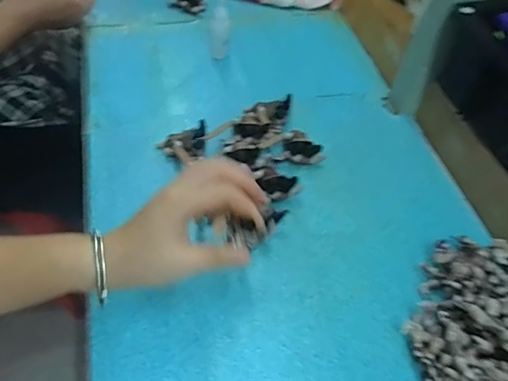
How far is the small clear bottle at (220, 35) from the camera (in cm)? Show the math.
Edge pixels: (220, 4), (220, 60)
Actual span ≈ 7.7 cm
Span in pixels = 60 - 4 = 56 px
Focal length ≈ 420 px
Depth = focal length × actual span / span in pixels = 420 × 7.7 / 56 = 57.8 cm
